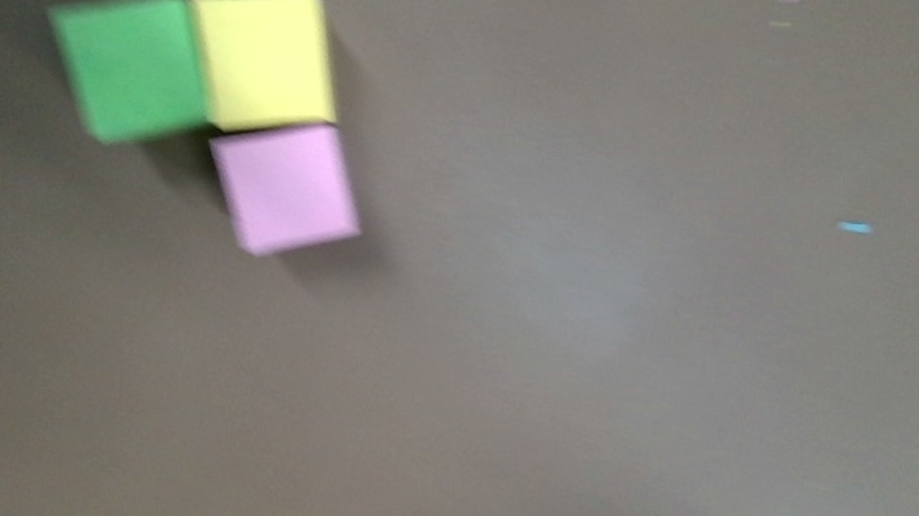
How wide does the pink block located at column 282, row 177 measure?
Just about 6.5 cm.
